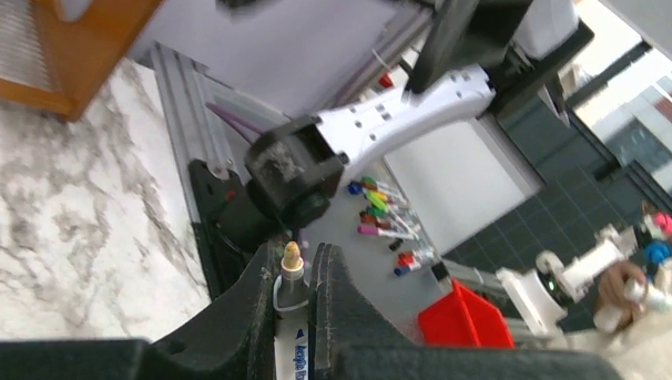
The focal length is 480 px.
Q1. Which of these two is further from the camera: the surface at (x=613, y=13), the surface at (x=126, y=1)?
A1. The surface at (x=613, y=13)

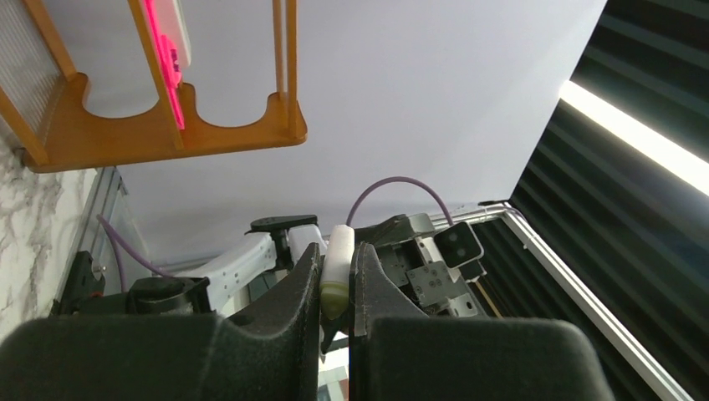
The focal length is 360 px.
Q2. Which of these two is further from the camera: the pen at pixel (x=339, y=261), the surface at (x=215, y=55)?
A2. The surface at (x=215, y=55)

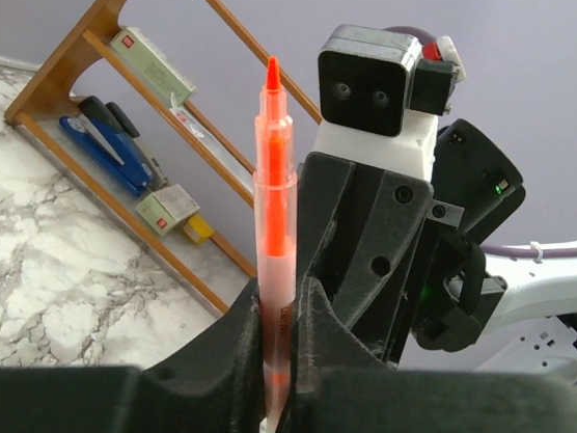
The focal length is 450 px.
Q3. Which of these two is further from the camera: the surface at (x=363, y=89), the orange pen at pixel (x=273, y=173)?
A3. The surface at (x=363, y=89)

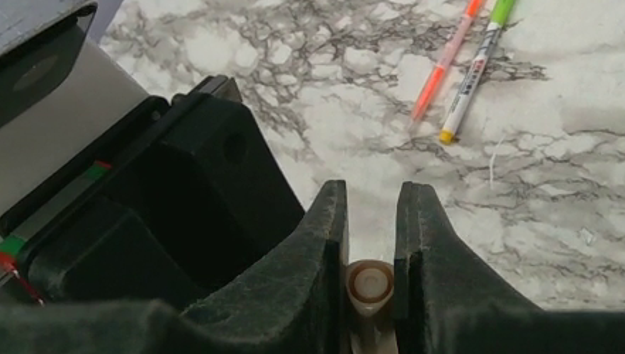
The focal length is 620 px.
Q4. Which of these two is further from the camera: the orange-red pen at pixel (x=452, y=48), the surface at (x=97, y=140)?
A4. The orange-red pen at pixel (x=452, y=48)

